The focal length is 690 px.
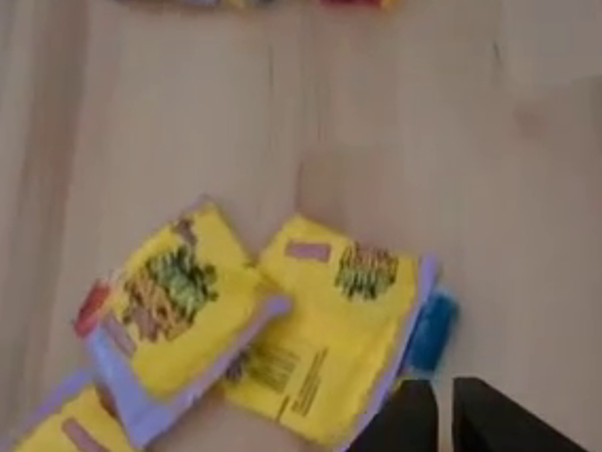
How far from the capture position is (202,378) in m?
0.260

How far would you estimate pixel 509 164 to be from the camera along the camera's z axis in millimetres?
272

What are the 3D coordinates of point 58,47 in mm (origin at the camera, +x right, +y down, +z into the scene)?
(-122, -89, 371)

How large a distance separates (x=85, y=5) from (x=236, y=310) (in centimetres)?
20.3

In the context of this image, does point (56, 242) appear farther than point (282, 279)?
Yes

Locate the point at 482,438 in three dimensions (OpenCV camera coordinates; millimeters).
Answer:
(22, 26, 79)

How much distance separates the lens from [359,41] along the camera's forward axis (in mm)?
318

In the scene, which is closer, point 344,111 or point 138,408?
point 138,408

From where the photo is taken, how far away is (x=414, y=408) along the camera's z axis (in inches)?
3.52

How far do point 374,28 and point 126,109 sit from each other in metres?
0.123

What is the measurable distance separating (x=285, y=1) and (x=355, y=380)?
0.626ft

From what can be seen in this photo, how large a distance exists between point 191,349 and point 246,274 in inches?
1.45

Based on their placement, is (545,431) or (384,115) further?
(384,115)

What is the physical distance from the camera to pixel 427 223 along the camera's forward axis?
0.892ft

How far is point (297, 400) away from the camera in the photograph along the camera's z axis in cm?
24.8

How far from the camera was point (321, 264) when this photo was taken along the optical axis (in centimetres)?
26.5

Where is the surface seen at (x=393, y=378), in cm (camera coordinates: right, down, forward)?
(3.3, 5.4, 23.9)

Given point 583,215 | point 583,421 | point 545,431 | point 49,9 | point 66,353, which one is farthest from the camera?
point 49,9

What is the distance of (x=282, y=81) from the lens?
321mm

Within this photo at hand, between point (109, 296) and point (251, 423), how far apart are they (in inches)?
3.23

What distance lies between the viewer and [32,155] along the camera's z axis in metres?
0.347

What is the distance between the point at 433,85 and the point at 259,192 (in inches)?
3.44

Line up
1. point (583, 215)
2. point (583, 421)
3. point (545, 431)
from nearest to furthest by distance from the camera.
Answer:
point (545, 431) → point (583, 421) → point (583, 215)
